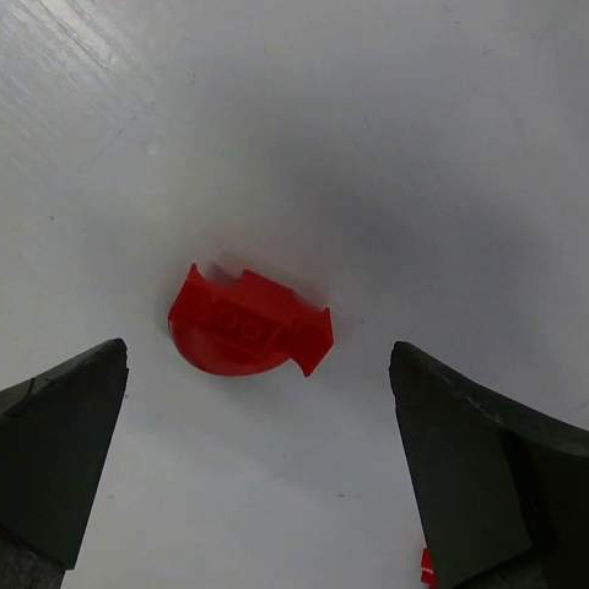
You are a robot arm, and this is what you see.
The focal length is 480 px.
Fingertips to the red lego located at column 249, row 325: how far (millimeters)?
10 mm.
